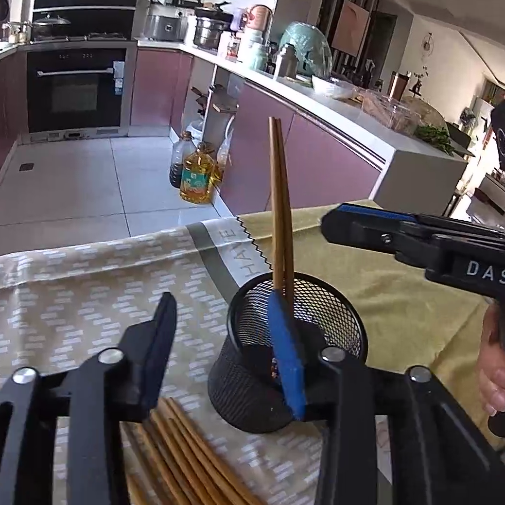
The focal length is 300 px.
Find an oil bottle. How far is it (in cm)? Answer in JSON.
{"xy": [200, 165], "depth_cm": 162.4}
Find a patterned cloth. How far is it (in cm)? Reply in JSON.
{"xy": [45, 310], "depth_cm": 22.5}
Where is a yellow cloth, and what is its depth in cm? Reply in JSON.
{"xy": [415, 321], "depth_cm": 30.3}
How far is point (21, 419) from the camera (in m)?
0.05
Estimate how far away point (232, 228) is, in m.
0.36
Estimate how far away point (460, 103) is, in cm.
425.0
